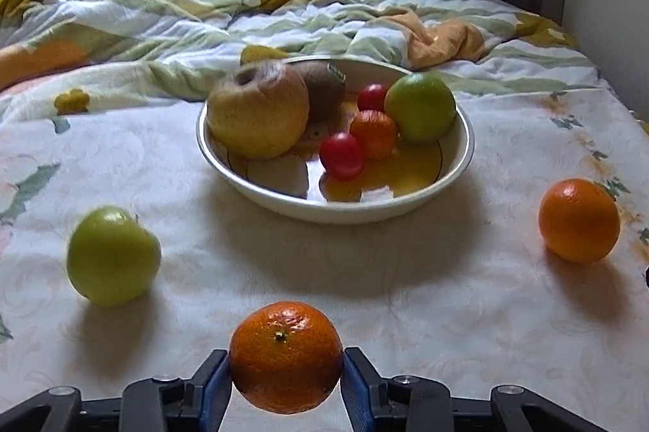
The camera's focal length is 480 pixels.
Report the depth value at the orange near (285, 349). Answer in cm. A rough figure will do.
The depth is 13 centimetres.
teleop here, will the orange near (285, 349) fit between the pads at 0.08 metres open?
Yep
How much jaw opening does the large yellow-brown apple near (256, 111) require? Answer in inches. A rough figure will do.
Roughly 3 inches.
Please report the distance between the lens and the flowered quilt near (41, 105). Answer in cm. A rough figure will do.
Close to 70 centimetres.
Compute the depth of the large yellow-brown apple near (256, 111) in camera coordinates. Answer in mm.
I'd estimate 292 millimetres.
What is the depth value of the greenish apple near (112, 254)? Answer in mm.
It's 236 millimetres away.
